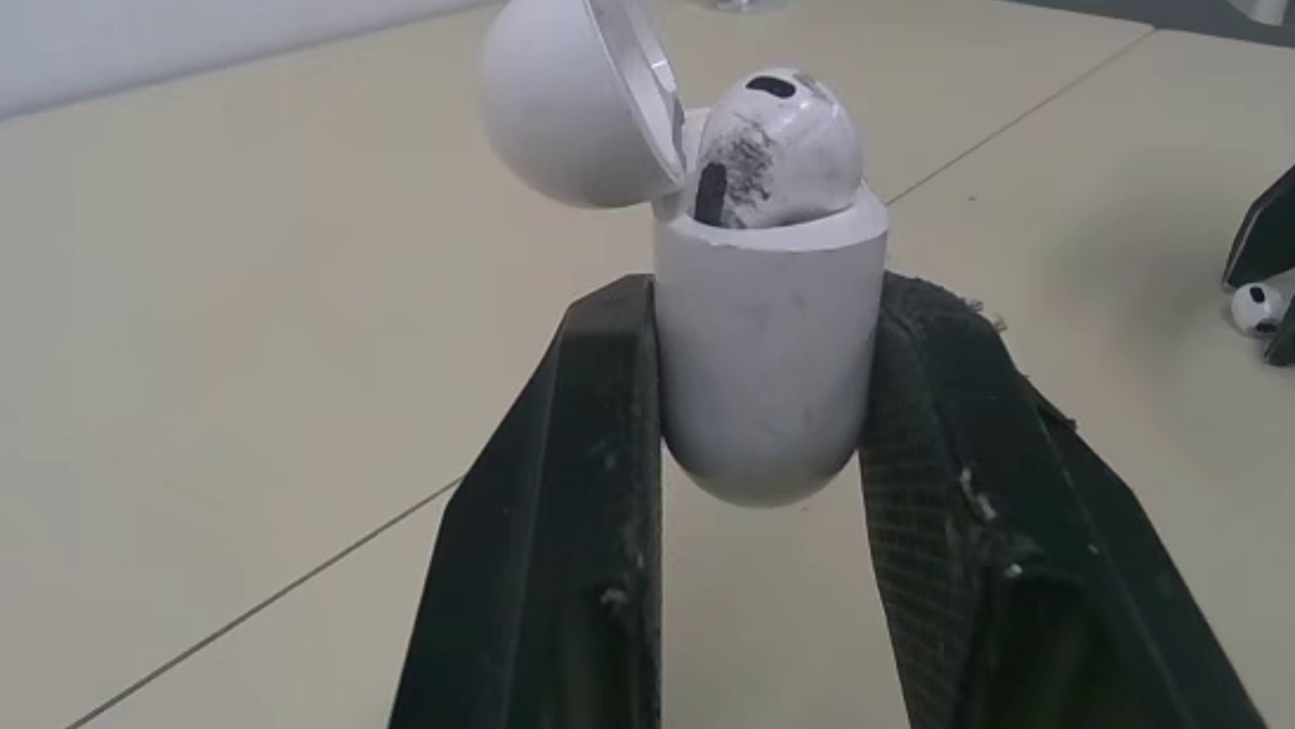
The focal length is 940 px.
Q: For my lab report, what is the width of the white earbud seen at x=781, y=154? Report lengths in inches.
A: 0.5 in.
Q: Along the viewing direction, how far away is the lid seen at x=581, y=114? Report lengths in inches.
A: 2.9 in.
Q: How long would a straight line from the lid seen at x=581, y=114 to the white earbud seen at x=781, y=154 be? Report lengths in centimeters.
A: 1.6 cm.
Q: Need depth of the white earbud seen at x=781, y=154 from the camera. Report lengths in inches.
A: 2.9 in.
